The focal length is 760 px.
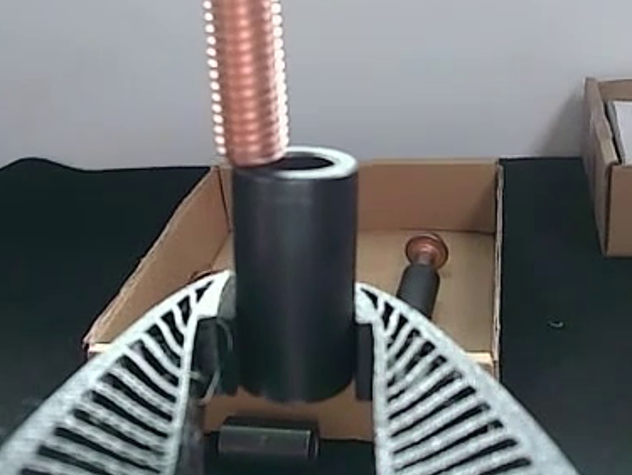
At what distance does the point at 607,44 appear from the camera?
1.462 ft

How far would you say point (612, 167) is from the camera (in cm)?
36.1

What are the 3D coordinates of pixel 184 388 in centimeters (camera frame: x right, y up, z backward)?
(-1.8, -2.0, -10.5)

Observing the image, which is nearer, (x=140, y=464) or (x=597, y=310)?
(x=140, y=464)

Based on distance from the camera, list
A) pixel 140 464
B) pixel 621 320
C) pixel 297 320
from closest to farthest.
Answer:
pixel 140 464
pixel 297 320
pixel 621 320

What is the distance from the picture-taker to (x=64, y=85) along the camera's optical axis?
52.8 cm

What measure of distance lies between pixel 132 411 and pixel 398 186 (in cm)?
32.2

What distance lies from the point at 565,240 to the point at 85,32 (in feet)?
1.088

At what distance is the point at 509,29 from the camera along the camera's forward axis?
1.482 ft

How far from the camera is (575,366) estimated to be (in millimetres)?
319

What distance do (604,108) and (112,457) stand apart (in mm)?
416

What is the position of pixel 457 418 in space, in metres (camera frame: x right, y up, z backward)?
(0.018, -0.022, -0.098)

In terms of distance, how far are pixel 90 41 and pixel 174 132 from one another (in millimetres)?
82

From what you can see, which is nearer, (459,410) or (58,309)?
(459,410)

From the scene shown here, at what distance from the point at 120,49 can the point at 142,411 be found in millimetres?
447

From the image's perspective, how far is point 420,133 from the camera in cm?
49.7

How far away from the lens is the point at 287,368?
0.407 feet

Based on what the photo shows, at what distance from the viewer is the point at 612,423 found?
0.953 feet

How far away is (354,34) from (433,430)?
0.404 metres

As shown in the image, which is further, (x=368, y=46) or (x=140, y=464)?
(x=368, y=46)

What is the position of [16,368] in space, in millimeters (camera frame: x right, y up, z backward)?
(-149, -65, -389)

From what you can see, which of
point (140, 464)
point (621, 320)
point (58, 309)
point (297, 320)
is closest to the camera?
point (140, 464)

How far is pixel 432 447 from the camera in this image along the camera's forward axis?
92 millimetres
